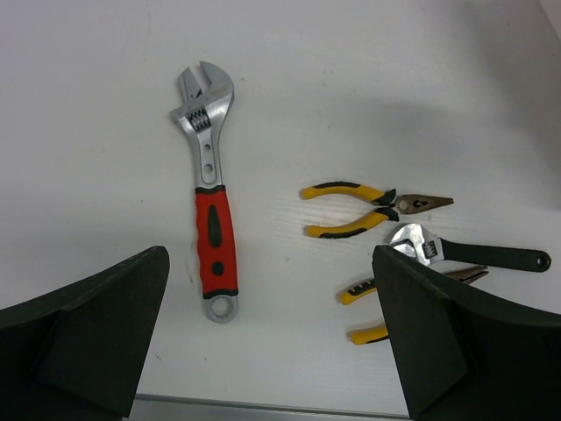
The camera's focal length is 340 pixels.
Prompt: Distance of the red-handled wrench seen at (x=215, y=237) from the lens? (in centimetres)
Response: 32.4cm

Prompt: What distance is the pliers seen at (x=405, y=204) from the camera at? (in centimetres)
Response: 35.3cm

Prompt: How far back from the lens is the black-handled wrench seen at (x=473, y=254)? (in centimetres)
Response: 36.3cm

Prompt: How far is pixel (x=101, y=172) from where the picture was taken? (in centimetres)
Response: 32.9cm

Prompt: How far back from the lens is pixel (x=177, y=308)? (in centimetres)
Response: 33.2cm

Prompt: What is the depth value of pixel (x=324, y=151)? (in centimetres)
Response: 35.4cm

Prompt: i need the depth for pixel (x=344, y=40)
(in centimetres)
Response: 36.1cm

